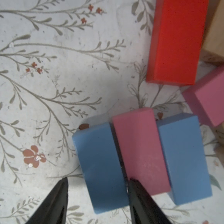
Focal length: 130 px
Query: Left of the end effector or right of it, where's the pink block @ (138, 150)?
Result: In the photo, the pink block @ (138, 150) is found to the right of the gripper.
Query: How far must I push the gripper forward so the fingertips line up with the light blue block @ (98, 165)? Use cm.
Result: Looking down the gripper's axis, the fingertips are behind the light blue block @ (98, 165) by 0.7 cm.
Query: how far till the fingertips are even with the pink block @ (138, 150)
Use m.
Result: For the fingertips to be even with the pink block @ (138, 150), the arm must advance 0.010 m.
